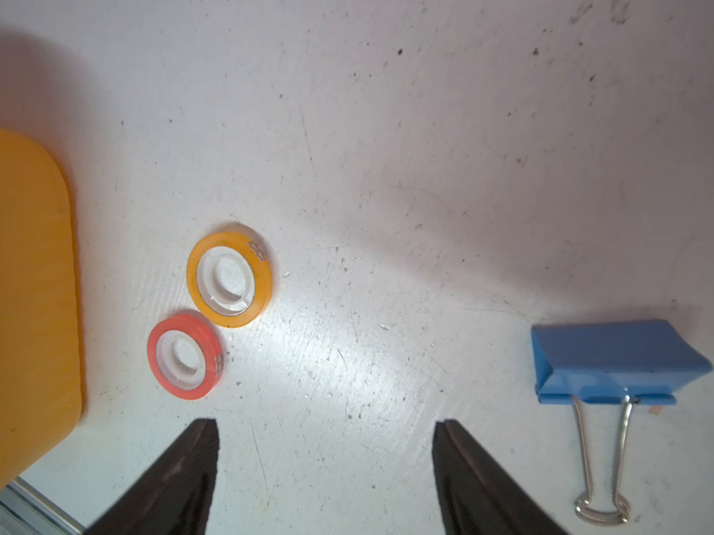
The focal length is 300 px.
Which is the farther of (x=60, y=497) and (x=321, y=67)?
(x=60, y=497)

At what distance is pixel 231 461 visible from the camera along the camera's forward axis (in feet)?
0.68

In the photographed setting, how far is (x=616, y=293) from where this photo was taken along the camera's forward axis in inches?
5.63

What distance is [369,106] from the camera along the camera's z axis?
0.484ft

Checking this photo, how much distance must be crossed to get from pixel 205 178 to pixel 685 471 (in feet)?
0.91

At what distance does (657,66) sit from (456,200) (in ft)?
0.28

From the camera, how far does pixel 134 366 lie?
210mm

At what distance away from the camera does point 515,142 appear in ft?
0.46

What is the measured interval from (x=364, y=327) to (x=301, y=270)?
4.7cm

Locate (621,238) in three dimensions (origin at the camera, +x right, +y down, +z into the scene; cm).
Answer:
(11.4, -1.2, 13.9)

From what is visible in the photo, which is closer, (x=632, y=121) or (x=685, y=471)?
(x=632, y=121)

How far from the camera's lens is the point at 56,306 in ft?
0.62

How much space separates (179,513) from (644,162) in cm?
19.8

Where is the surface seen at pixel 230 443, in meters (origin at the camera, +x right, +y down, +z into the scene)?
(-0.089, 0.115, 0.204)

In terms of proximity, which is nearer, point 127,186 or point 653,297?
point 653,297

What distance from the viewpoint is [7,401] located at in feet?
0.53

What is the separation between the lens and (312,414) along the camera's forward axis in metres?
0.19
